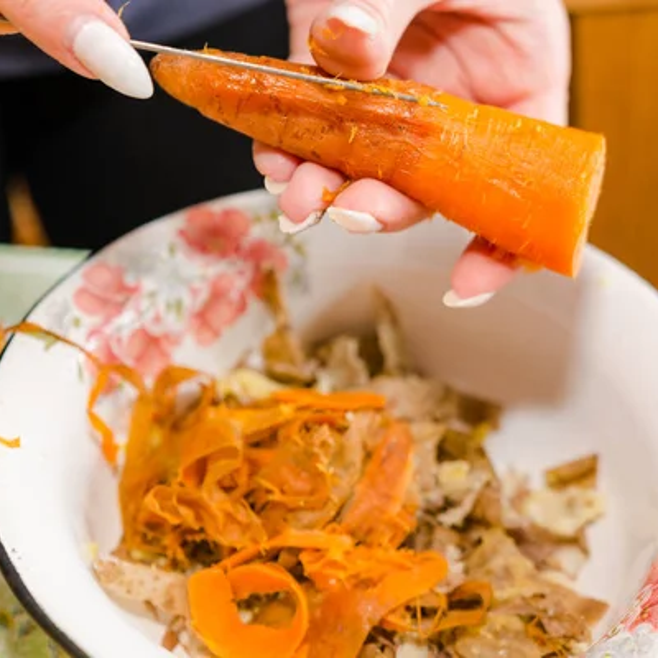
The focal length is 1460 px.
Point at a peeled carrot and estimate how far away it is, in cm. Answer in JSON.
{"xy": [418, 148], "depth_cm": 45.8}
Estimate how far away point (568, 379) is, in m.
0.51
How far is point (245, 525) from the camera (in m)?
0.46
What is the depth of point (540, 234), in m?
0.46
